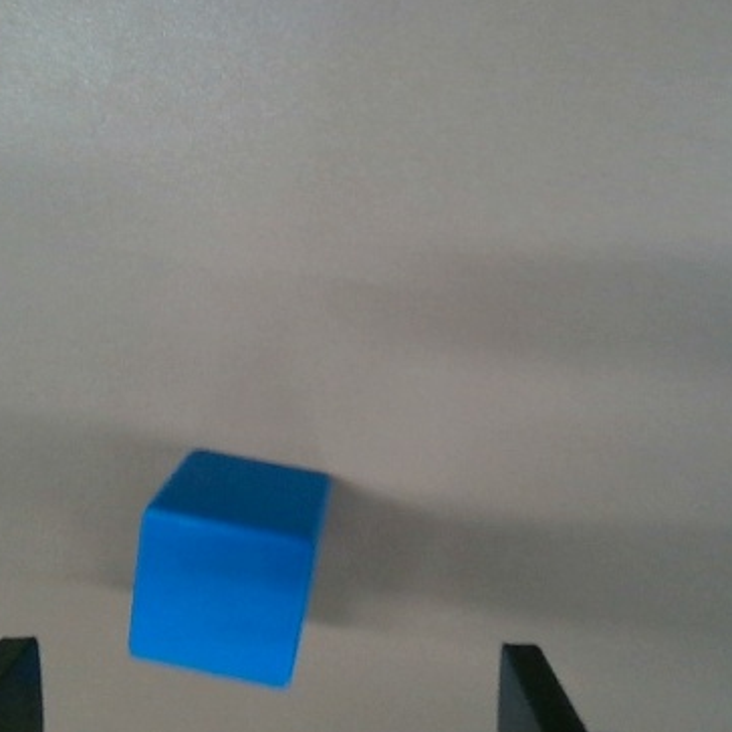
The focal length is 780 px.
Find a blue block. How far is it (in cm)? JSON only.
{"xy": [232, 525], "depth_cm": 20.7}
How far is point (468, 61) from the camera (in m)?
0.21
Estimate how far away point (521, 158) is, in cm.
21.3
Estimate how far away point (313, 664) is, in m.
0.27
